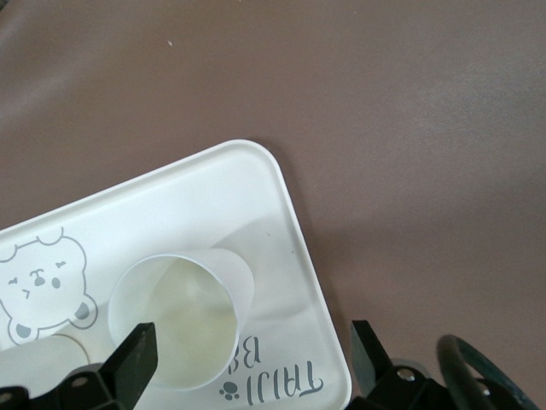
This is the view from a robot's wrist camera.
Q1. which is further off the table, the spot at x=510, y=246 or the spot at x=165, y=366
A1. the spot at x=165, y=366

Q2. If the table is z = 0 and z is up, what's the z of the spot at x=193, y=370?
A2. about 8 centimeters

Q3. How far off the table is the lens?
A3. about 25 centimeters

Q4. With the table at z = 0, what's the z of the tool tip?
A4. about 9 centimeters

